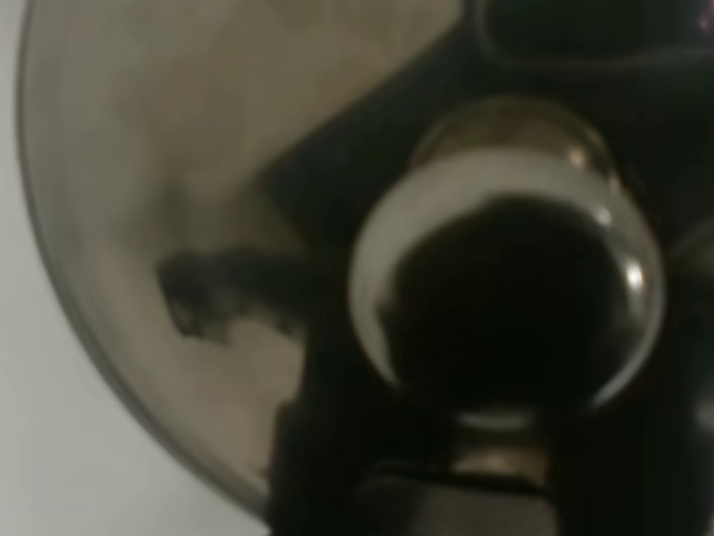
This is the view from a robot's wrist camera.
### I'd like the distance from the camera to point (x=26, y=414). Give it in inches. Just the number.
7.8

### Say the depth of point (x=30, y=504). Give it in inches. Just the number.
8.1

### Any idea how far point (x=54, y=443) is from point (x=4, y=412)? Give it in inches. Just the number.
0.4

